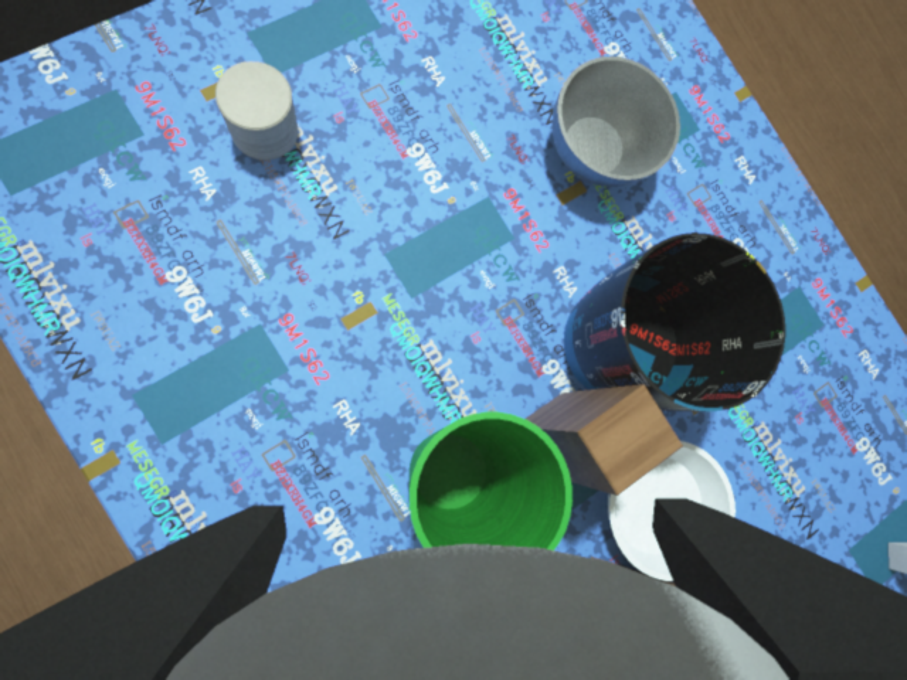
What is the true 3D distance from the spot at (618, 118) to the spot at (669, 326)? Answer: approximately 5.8 inches
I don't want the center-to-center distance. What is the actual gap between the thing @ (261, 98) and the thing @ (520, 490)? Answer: approximately 7.6 inches
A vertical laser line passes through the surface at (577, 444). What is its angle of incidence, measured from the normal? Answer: approximately 89°
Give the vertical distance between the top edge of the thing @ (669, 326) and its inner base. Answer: approximately 3.5 inches
